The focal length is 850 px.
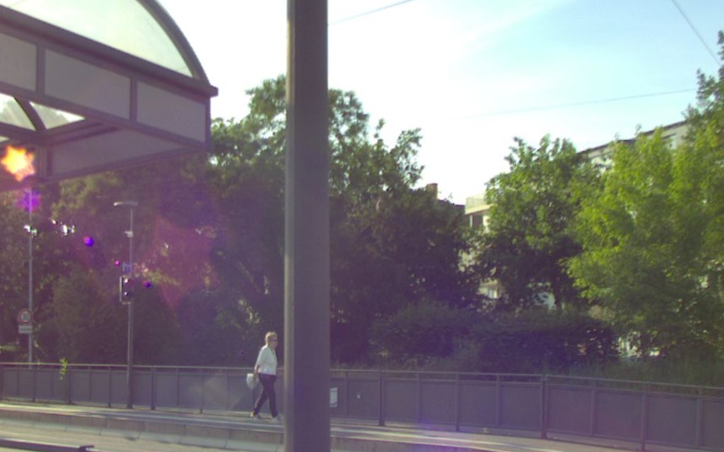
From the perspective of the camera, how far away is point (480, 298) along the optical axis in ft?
108

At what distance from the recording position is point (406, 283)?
3299cm

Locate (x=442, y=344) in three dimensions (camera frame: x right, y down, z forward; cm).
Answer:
(242, 358, 2700)

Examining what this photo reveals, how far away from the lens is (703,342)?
1004 inches

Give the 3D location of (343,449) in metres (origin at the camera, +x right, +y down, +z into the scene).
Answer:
(-0.26, 3.11, 12.12)

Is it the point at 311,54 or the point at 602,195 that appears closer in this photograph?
the point at 311,54

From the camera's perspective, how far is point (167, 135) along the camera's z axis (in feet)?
14.5

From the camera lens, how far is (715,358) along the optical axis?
23.5 metres

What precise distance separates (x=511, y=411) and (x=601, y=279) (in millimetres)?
12609

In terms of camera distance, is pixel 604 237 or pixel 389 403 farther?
pixel 604 237

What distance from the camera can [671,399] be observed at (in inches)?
504

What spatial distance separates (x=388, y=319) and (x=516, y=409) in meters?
15.3

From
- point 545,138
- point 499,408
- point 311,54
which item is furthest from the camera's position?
point 545,138

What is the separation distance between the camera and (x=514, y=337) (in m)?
24.7

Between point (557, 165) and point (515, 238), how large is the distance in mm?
3105

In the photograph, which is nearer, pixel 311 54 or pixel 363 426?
pixel 311 54

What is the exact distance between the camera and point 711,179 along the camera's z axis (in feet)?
94.4

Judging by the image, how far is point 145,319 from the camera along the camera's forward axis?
32.4 m

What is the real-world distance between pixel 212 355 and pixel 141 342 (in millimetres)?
3744

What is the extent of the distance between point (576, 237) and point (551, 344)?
132 inches

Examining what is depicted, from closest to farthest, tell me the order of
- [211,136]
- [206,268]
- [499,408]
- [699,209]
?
[211,136], [499,408], [699,209], [206,268]

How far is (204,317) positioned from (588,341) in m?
18.1

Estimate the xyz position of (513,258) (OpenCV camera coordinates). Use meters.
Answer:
(5.22, 1.18, 31.69)
